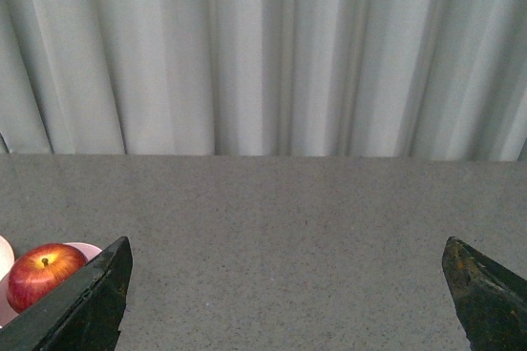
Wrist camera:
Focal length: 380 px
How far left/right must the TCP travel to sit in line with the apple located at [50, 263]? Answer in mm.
left: 205
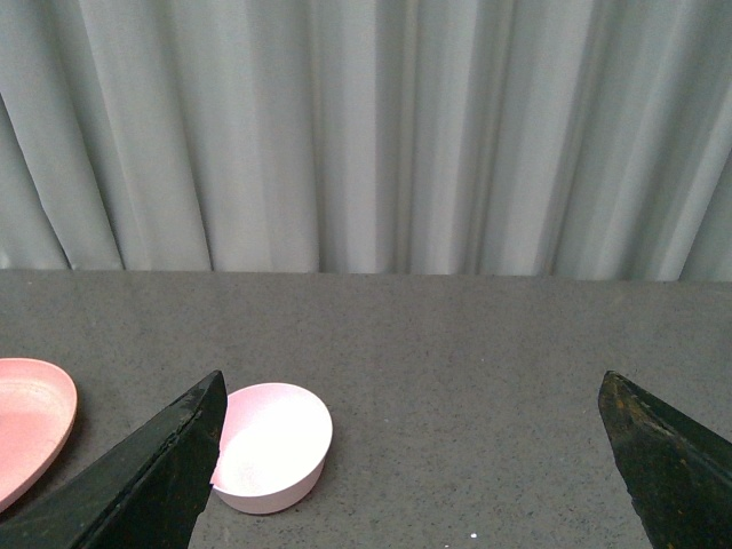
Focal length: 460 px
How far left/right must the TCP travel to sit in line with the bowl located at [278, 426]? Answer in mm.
left: 97
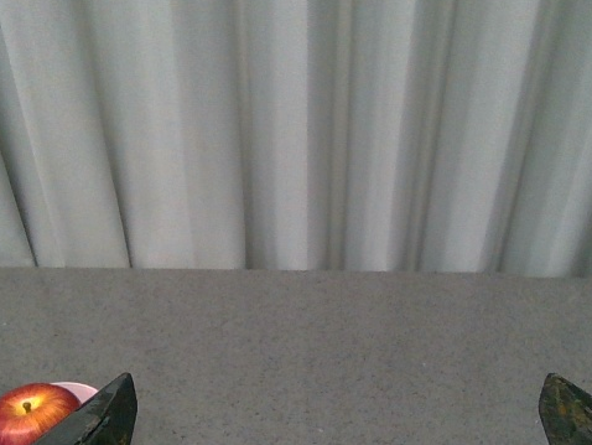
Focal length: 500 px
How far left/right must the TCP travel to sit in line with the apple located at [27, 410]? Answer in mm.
left: 207
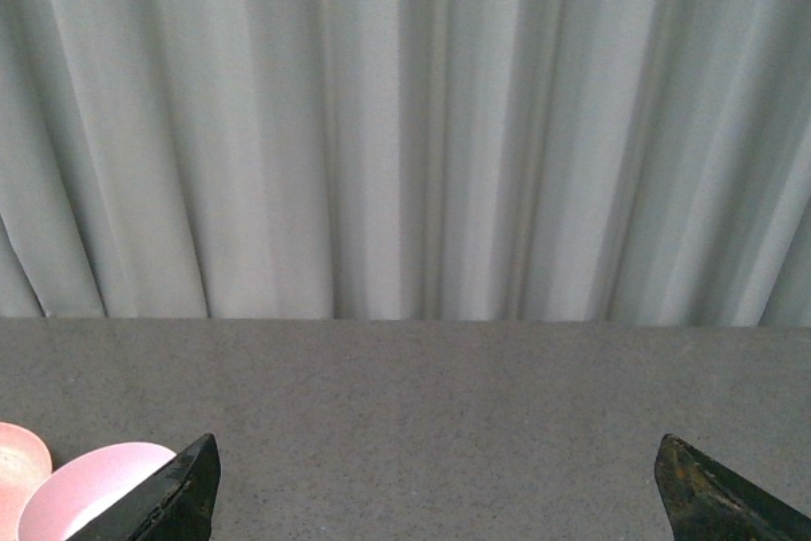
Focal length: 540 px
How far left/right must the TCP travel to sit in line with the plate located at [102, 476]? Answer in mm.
left: 245
